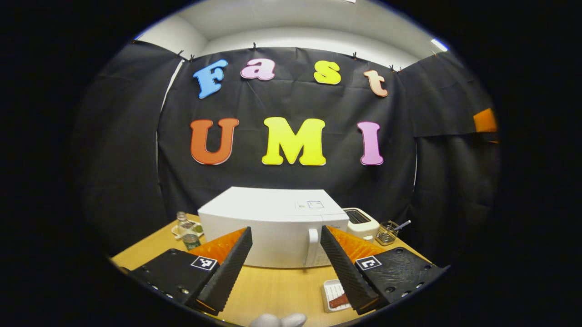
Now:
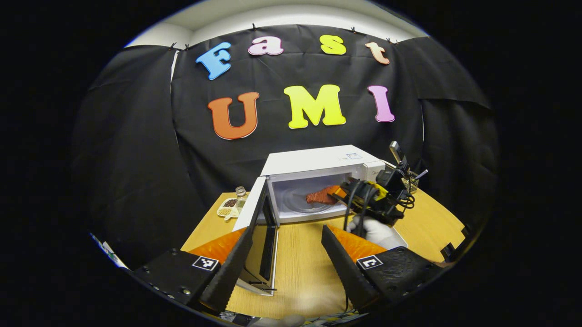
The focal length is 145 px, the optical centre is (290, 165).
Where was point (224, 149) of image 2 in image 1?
[196, 172]
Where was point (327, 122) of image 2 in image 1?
[304, 161]
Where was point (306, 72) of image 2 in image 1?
[292, 103]
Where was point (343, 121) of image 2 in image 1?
[322, 161]
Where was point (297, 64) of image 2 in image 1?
[285, 93]
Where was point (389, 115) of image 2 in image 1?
[378, 157]
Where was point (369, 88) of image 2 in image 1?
[359, 124]
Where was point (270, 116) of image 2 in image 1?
[245, 147]
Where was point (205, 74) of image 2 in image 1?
[197, 91]
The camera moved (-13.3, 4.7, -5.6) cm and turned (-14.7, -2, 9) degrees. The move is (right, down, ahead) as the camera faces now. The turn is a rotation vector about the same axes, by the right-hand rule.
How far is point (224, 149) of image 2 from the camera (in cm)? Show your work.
Same point in image 1: (196, 172)
Lens distortion: too large to triangulate
Estimated depth ≈ 75.0 cm
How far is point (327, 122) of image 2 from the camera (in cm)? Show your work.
Same point in image 1: (304, 161)
Lens distortion: too large to triangulate
Estimated depth ≈ 77.9 cm
